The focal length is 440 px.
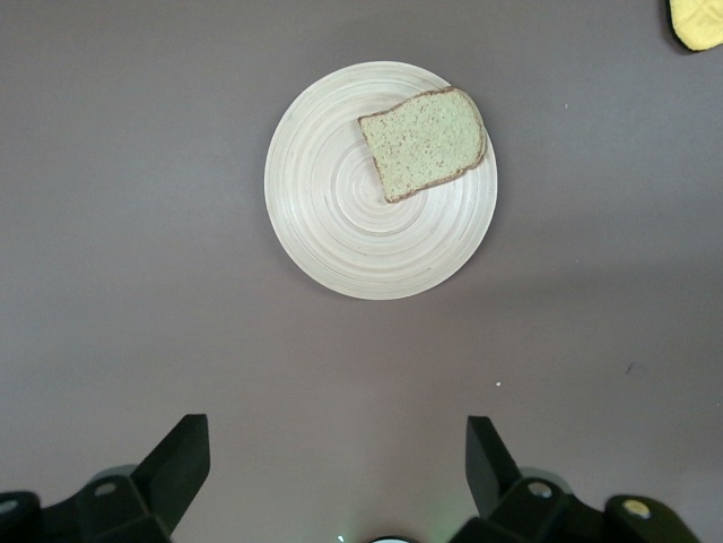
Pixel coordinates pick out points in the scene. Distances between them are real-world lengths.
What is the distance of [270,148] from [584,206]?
428mm

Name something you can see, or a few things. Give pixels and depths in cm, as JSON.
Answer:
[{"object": "bread", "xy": [426, 141], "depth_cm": 54.6}, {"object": "plate", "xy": [339, 215], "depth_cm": 60.1}]

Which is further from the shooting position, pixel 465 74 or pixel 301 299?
pixel 301 299

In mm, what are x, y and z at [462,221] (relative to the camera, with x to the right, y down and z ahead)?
(128, -72, 574)

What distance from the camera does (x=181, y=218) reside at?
2.068 ft

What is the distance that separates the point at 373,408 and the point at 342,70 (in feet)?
1.56

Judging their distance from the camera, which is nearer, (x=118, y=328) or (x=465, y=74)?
(x=465, y=74)

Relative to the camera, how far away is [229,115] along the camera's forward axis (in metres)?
0.60

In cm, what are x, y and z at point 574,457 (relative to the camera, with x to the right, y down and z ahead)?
(31.8, 27.5, 66.0)

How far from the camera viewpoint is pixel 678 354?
0.62 metres

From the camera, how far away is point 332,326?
2.124 ft

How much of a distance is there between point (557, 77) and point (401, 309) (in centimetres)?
37.2

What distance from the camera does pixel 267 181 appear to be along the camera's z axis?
22.60 inches

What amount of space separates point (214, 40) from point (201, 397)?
1.697 ft

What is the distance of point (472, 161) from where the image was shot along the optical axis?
539 mm

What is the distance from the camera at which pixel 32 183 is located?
2.077ft

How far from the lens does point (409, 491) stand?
68.7 centimetres
